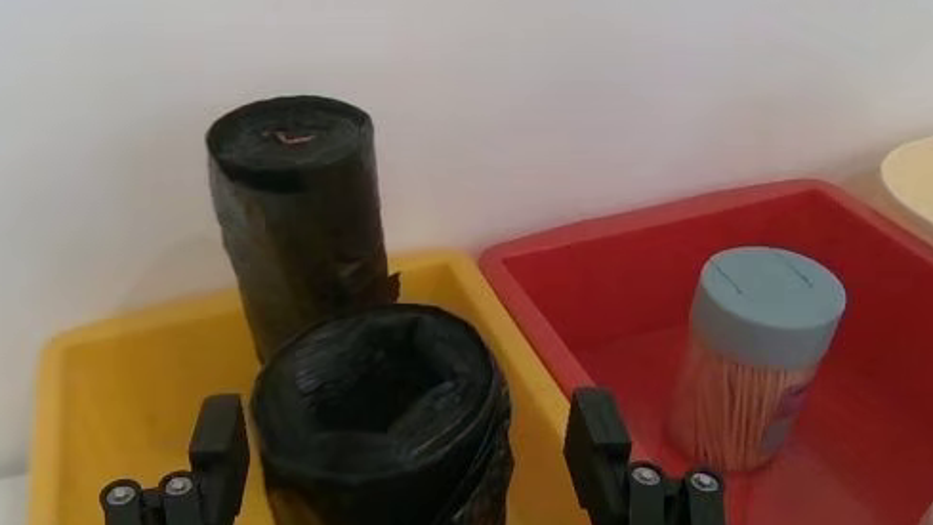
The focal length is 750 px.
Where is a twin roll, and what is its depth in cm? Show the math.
Location: (292, 197)
Edge pixels: (222, 236), (380, 214)
Span in the image = √((380 - 222)² + (236 - 214)²) = 160 px
Actual span ≈ 4.5 cm
Depth = focal length · actual span / span in the image = 750 · 4.5 / 160 = 21.1 cm
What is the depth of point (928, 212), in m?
0.333
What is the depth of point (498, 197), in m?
0.328
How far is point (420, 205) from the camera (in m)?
0.321
